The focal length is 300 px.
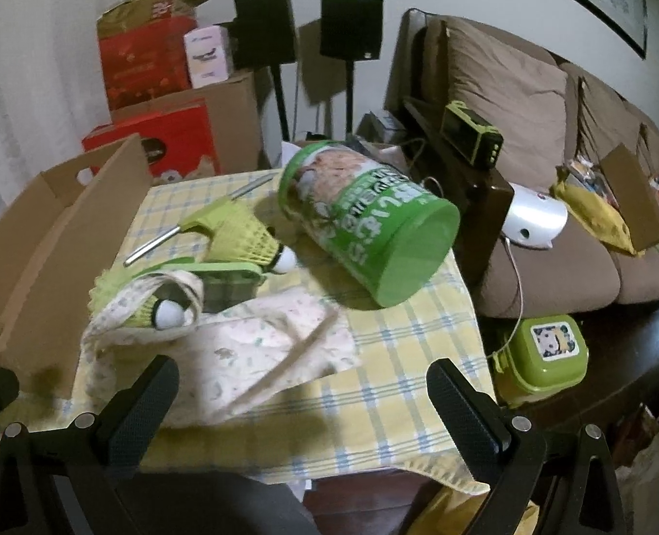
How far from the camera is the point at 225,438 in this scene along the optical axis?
178 mm

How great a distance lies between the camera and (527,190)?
597 millimetres

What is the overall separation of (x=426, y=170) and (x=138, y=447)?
77.6cm

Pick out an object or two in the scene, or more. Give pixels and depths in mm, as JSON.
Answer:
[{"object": "shuttlecock", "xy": [165, 313], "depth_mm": 213}, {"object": "green canister", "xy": [369, 231], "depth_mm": 216}, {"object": "floral cloth bag", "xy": [233, 352], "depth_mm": 202}, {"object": "checked tablecloth", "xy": [408, 386], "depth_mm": 213}]

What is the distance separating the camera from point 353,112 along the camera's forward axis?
1.07 meters

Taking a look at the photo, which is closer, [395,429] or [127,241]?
[395,429]

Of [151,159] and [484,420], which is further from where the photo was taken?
[151,159]

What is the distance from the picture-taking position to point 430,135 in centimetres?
64.8

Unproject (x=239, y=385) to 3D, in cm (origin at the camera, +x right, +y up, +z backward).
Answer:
(-6.2, -8.3, -19.3)

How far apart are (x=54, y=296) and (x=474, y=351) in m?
0.37

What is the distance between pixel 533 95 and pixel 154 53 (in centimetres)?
110.7

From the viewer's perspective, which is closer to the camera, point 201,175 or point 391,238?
point 391,238

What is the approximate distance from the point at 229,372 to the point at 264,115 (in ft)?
3.45

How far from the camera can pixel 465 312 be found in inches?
10.34

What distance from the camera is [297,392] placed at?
20.9cm

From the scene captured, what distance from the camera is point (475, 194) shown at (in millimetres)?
485

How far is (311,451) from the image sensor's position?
17.5 cm

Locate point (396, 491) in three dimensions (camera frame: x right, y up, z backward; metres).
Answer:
(0.178, -0.548, -0.578)
